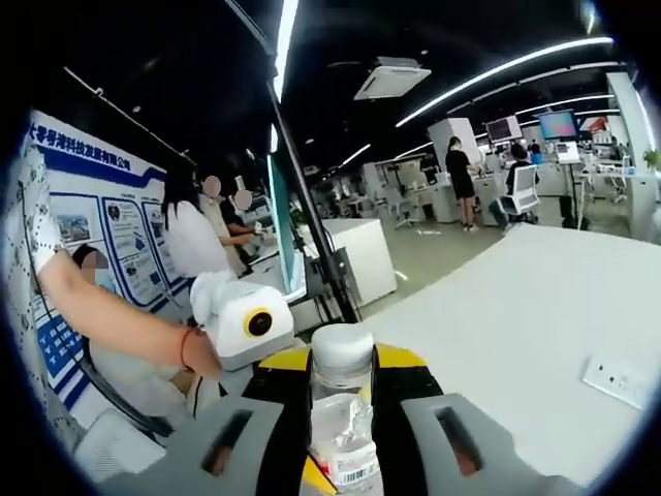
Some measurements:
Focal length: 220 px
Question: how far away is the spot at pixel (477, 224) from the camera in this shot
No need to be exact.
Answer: Roughly 3.2 meters.

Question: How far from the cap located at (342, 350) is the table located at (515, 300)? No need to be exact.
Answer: Roughly 0.4 meters.

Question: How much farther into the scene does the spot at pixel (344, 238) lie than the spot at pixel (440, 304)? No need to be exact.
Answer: Roughly 1.3 meters.

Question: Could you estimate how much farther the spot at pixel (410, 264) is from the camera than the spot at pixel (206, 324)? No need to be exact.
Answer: Roughly 2.5 meters.

